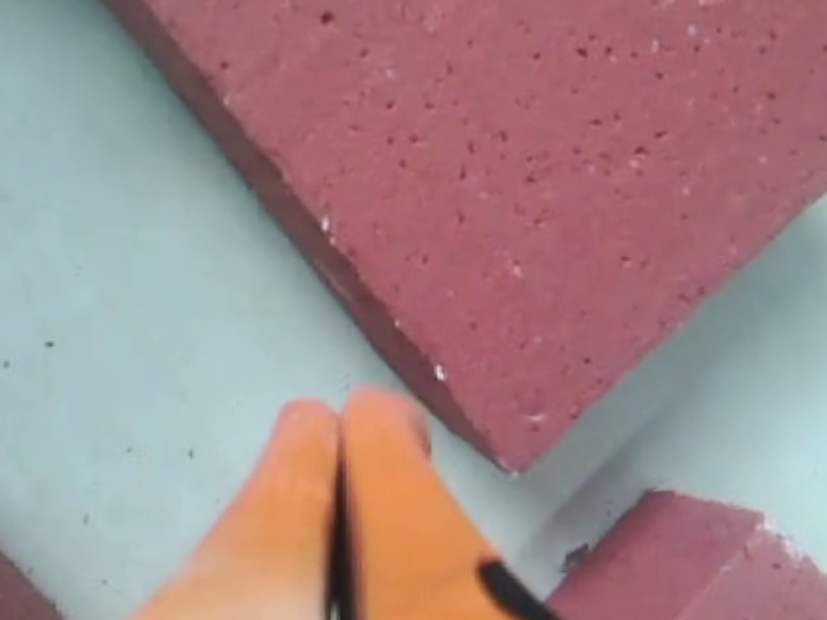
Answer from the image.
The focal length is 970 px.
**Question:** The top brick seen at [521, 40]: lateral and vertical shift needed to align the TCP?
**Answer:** Right: 3.6 cm / up: 3.7 cm.

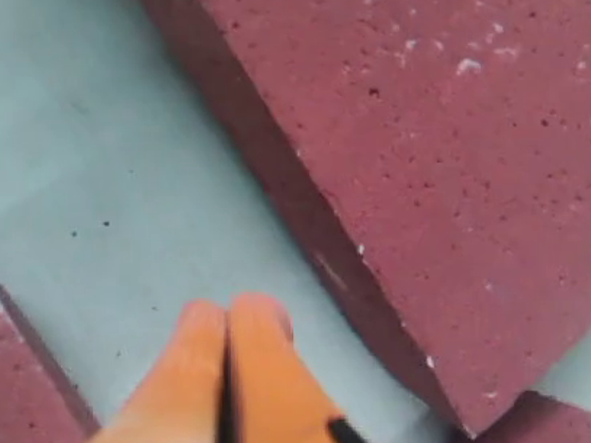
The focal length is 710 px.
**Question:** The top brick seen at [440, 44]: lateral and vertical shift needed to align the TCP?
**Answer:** Right: 5.6 cm / up: 3.6 cm.

